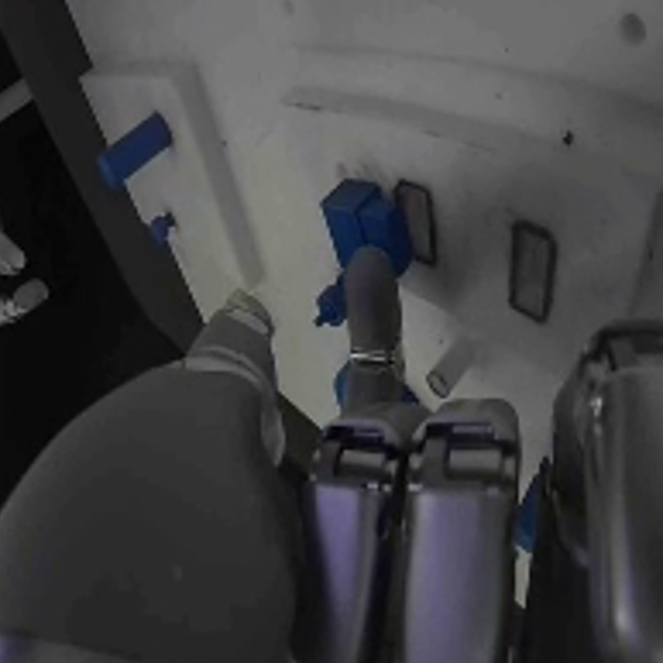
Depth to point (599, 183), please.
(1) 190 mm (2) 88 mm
(2) 88 mm
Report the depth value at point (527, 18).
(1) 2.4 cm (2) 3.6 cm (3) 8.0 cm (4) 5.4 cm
(3) 8.0 cm
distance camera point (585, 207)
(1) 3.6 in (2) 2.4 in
(1) 3.6 in
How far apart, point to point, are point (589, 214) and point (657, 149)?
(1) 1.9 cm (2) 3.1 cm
(1) 1.9 cm
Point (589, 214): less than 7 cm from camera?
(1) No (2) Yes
(1) No
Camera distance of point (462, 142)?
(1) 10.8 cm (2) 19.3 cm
(1) 10.8 cm
